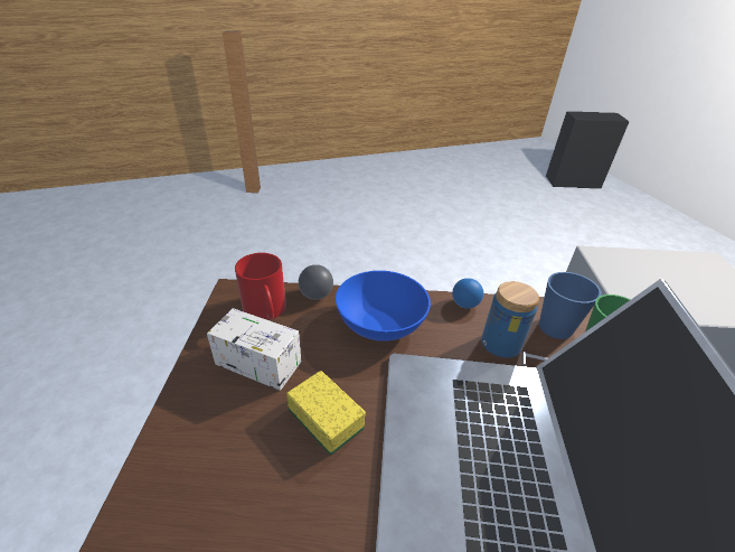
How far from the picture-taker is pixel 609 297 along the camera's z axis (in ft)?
2.231

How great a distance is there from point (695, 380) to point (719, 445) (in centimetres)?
7.2

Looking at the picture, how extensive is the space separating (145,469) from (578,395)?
582 millimetres

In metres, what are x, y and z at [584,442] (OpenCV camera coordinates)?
(0.273, 0.212, 0.541)

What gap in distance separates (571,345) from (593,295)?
0.134 meters

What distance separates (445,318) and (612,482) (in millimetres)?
361

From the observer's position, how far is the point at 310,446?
0.565m

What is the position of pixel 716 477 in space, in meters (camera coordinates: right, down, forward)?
(0.324, 0.189, 0.404)

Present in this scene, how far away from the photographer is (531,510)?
502 millimetres

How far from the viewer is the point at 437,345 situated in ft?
2.388

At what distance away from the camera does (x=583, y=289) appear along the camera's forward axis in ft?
2.452

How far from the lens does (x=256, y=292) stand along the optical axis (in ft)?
2.348

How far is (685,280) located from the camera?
1653 mm

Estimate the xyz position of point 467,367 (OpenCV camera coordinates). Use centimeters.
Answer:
(15.7, 14.7, 67.5)

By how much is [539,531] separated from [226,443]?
40.1cm

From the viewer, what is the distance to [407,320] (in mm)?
761

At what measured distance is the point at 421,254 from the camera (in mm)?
2505
